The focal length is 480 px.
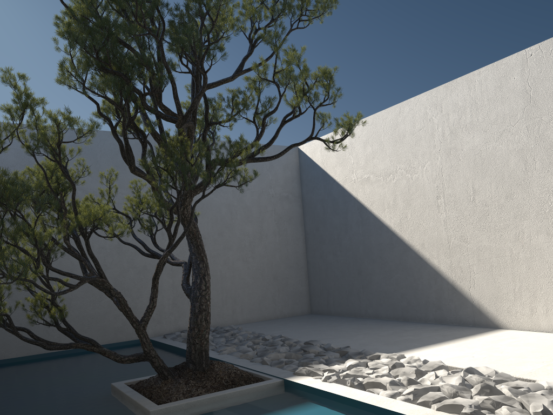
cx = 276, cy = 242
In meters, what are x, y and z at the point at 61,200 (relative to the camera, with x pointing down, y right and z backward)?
(-0.27, -1.41, -3.14)

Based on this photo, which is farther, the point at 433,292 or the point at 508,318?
the point at 433,292

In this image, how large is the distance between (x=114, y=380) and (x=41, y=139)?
2.28 m

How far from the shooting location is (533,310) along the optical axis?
469 cm

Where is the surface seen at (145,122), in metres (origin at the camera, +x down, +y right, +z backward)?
(-0.88, -0.97, -3.53)

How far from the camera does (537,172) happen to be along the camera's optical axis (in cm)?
460

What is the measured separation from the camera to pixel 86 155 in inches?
240

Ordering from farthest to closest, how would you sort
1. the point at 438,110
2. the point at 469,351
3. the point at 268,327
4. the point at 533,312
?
the point at 268,327 → the point at 438,110 → the point at 533,312 → the point at 469,351

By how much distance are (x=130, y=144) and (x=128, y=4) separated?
4.24 metres

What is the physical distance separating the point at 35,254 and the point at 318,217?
4684 mm

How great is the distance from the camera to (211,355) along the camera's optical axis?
469 centimetres

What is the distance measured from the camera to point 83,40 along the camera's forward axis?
8.64 ft

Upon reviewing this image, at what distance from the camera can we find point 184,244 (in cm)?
672

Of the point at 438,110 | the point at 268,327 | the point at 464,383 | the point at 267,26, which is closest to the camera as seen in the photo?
the point at 464,383

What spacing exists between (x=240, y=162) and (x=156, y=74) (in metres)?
0.82

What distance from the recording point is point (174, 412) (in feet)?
10.0

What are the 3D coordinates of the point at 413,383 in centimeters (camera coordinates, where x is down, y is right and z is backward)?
(91, 88, -307)

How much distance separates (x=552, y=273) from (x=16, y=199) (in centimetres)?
450

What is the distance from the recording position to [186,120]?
9.44ft

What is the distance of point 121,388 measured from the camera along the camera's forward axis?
365 centimetres

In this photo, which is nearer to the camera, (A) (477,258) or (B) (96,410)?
(B) (96,410)

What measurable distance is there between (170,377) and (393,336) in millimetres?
2529

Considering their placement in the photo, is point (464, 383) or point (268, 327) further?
point (268, 327)
